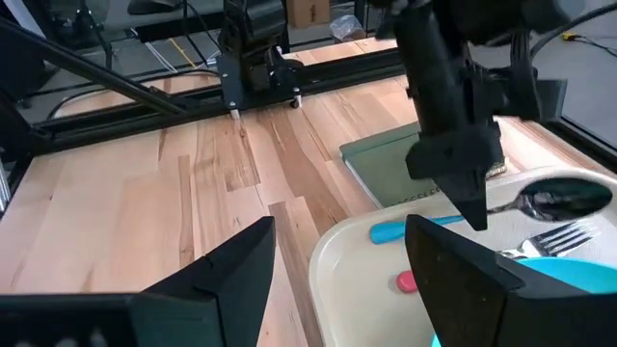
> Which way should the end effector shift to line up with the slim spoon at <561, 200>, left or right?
right
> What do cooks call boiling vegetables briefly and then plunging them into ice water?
Blanching
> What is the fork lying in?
The fork is lying in a white tray.
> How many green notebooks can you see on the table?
There is one green notebook on the table.
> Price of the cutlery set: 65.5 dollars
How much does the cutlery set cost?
The cutlery set costs 65.5 dollars.
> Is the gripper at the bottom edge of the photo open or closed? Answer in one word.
Open
